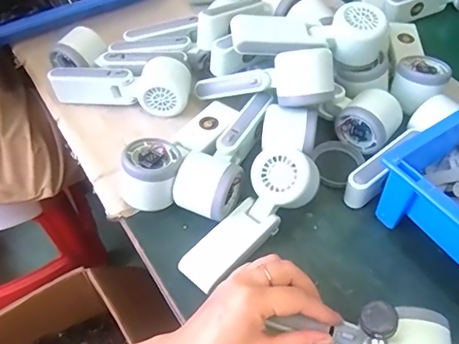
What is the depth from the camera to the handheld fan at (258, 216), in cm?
42.2
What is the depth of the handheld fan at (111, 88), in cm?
53.6
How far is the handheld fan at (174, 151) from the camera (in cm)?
48.2
